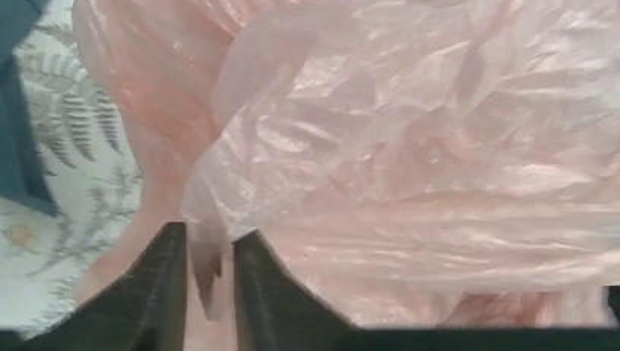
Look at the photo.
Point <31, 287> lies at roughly 36.0cm from the camera.
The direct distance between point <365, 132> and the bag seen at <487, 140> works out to 3.9cm.
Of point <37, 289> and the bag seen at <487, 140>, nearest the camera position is the bag seen at <487, 140>.
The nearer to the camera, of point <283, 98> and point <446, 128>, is point <283, 98>.
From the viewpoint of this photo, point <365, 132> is 16.4cm away.
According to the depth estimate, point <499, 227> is 18.2cm from the camera.
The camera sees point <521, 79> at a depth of 18.4cm.
